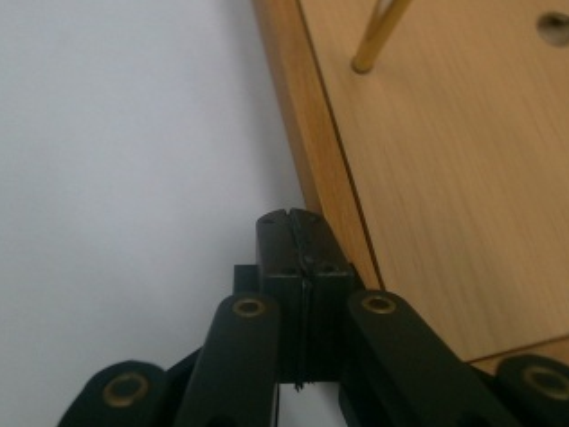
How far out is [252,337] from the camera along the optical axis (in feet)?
0.20

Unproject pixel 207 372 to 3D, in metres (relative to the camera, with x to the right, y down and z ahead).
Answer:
(-0.011, 0.022, 0.054)

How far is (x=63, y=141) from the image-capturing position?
0.383 ft

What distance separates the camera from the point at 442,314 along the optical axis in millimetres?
108

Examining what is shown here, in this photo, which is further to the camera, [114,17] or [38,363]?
[114,17]

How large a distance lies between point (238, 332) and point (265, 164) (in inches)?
2.78

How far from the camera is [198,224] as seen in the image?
0.12 metres

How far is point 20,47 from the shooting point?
12.1cm

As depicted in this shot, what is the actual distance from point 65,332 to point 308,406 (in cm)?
7.0

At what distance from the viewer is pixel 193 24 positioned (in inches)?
5.09

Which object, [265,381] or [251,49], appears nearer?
[265,381]

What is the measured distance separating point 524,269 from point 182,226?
0.10 m

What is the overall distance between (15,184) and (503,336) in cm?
14.6

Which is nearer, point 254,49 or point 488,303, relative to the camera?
point 488,303

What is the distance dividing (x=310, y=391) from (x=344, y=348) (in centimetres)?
3.5

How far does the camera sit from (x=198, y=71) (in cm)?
12.6

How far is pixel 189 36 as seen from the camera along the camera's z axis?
12.8cm

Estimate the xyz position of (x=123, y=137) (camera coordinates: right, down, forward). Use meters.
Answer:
(-0.051, -0.024, 0.119)

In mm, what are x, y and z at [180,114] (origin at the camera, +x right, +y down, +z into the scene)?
(-33, -32, 123)

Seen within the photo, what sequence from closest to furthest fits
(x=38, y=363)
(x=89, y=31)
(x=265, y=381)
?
(x=265, y=381) → (x=38, y=363) → (x=89, y=31)

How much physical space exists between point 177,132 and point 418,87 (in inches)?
3.01

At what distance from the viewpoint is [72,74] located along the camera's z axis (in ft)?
0.40

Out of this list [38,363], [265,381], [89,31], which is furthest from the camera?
[89,31]
